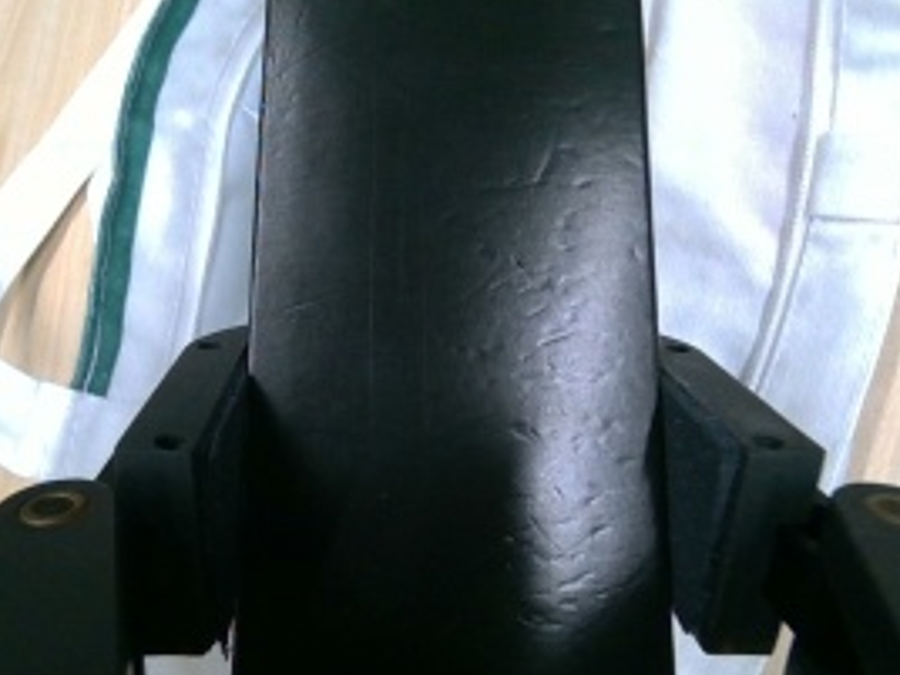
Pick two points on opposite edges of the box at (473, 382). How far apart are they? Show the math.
Real span ≈ 5.0 cm
Edge pixels: (256, 382), (656, 382)
Span in pixels = 656 − 256 = 400 px
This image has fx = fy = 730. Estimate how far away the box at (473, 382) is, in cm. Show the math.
Depth = focal length × real span / span in pixels = 730 × 5.0 / 400 = 9.1 cm
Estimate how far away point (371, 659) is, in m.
0.086
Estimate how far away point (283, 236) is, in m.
0.095
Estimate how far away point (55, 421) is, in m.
0.177
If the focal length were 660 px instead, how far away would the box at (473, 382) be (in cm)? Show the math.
Depth = focal length × real span / span in pixels = 660 × 5.0 / 400 = 8.2 cm
